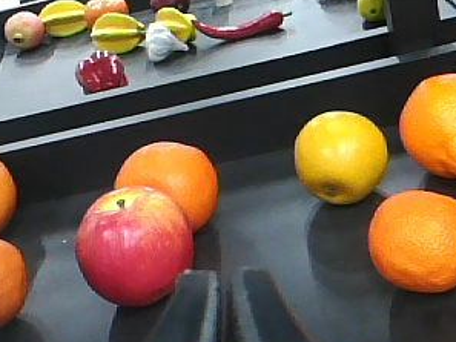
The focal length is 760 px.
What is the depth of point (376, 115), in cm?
83.1
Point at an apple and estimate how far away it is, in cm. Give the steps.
Location: (134, 246)
Edges: (107, 192), (161, 299)
Apparent size = √((161 − 107)² + (299 − 192)²) = 120 px
Physical size ≈ 9.9 cm
Distance from the camera = focal length × physical size / apparent size = 760 × 9.9 / 120 = 62.7 cm
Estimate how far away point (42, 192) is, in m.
0.866
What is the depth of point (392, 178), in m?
0.722
